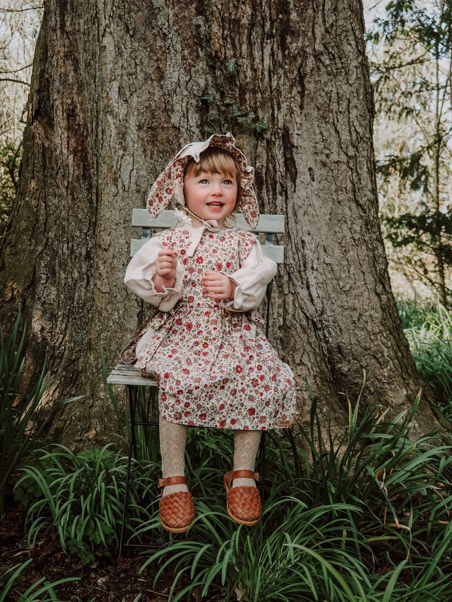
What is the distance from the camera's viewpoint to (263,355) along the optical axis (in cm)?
236

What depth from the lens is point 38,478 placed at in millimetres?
2447

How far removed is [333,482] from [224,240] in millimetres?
1160

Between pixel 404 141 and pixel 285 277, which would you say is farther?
pixel 404 141

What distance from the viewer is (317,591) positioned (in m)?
2.05

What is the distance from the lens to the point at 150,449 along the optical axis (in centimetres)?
269

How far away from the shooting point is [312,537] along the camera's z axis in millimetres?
2141

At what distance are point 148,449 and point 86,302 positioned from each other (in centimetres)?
95

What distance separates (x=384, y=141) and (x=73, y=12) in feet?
29.3

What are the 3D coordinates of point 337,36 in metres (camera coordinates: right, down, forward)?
(0.60, -1.42, 3.03)

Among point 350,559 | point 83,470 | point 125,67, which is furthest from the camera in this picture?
point 125,67

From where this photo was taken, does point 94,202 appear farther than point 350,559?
Yes

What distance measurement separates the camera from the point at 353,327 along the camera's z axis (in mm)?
3100

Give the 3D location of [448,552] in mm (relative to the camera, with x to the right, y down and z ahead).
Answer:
(868, 980, 2203)

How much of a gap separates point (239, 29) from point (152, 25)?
45 centimetres

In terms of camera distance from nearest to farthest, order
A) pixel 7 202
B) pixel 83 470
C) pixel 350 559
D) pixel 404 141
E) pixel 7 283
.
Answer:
pixel 350 559
pixel 83 470
pixel 7 283
pixel 7 202
pixel 404 141

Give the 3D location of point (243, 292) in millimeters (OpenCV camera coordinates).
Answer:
(71, -35, 2322)

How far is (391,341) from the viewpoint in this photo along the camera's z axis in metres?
3.18

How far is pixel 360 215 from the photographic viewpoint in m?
3.13

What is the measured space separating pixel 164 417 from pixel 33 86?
7.64ft

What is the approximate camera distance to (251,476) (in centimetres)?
221

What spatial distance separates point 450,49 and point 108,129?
415 cm
